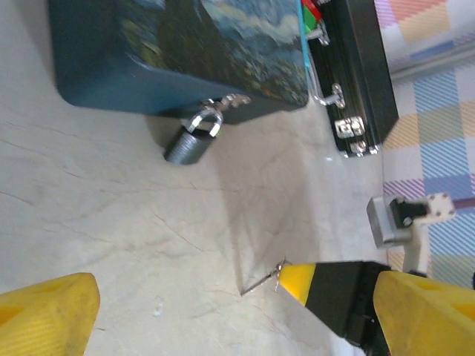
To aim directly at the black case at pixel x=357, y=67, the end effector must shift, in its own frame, up.
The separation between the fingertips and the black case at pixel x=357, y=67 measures 16.4 in.
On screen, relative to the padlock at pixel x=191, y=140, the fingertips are lower.
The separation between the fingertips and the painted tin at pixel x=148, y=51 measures 4.1 in.
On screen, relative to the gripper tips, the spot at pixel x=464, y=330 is lower.
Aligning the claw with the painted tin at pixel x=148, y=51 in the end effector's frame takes 1.5 in left and 2.6 in up.
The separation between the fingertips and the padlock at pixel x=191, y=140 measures 5.2 in.
